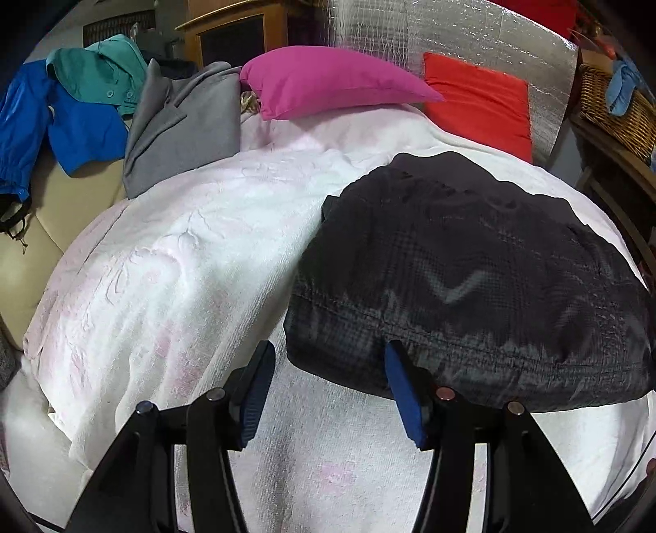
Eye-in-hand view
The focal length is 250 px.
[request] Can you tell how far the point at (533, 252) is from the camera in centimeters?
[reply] 16.2 cm
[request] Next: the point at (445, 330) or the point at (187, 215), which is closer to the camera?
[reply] the point at (445, 330)
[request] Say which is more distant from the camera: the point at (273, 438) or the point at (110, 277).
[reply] the point at (110, 277)
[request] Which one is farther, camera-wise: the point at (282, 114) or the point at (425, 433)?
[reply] the point at (282, 114)
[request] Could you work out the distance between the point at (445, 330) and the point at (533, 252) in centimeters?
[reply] 12.5 cm
